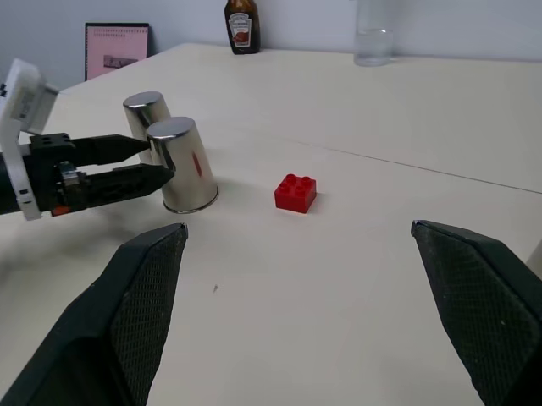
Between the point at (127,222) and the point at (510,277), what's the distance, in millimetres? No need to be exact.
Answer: about 321 millimetres
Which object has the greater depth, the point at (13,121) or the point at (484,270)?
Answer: the point at (13,121)
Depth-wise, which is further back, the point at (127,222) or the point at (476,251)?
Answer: the point at (127,222)
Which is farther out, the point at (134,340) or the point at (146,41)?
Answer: the point at (146,41)
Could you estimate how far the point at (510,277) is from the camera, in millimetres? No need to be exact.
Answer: about 65 millimetres
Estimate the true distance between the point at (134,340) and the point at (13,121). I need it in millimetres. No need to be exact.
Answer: about 231 millimetres
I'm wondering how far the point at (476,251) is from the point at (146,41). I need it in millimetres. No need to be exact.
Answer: about 1092 millimetres
